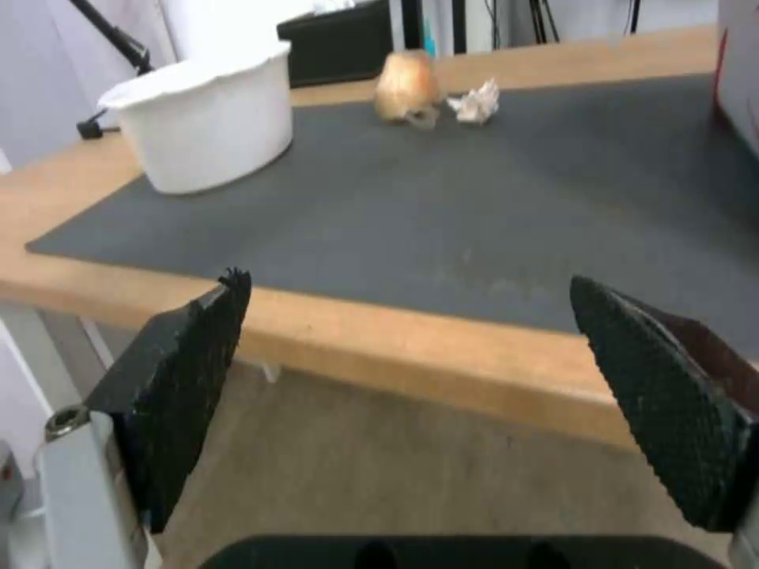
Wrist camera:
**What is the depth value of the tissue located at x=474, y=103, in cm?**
Roughly 44.3 centimetres.

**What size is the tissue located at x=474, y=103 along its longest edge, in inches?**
Roughly 2.0 inches.

